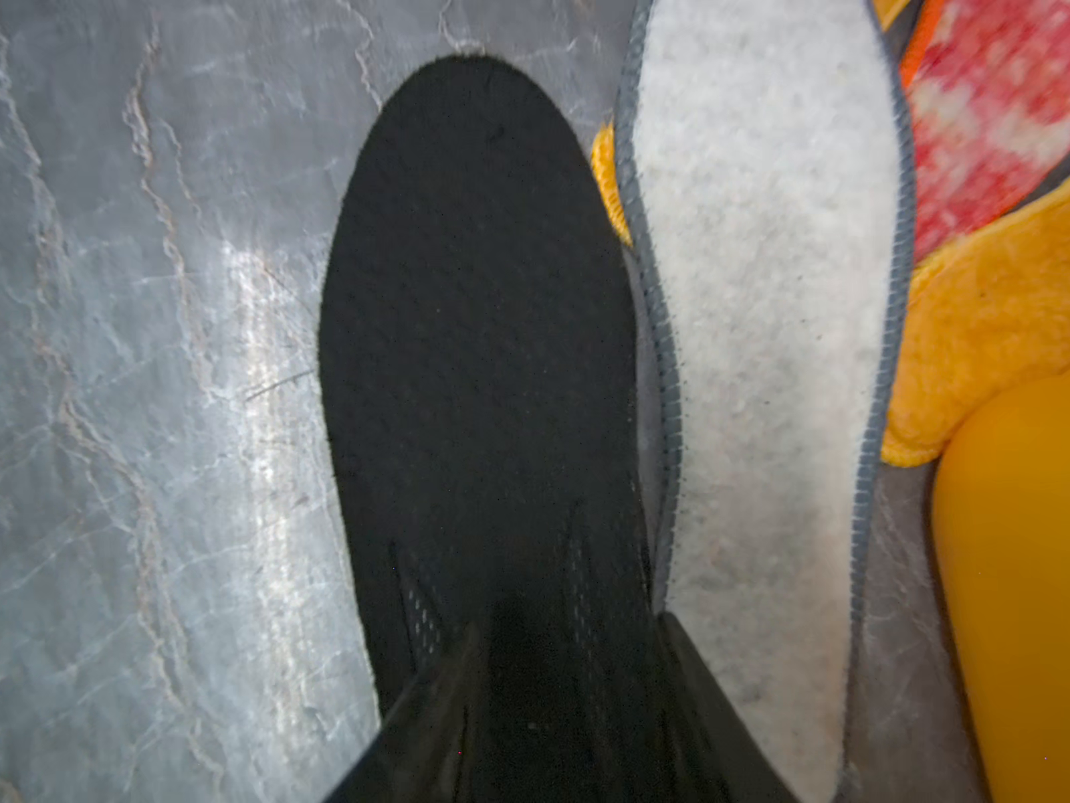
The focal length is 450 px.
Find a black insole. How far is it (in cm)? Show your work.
Pixel: (478, 305)
Endpoints: (331, 441), (633, 423)
Apparent size = sqrt((633 - 331)^2 + (441 - 423)^2) = 303 px
Physical size: about 7.9 cm
Distance from the camera = focal length * physical size / apparent size = 450 * 7.9 / 303 = 11.7 cm
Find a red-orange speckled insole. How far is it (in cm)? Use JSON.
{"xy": [1009, 87], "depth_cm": 15.7}
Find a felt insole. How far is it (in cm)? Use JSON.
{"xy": [764, 157], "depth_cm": 12.4}
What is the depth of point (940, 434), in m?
0.14
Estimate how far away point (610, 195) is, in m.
0.13
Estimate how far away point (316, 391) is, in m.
0.12
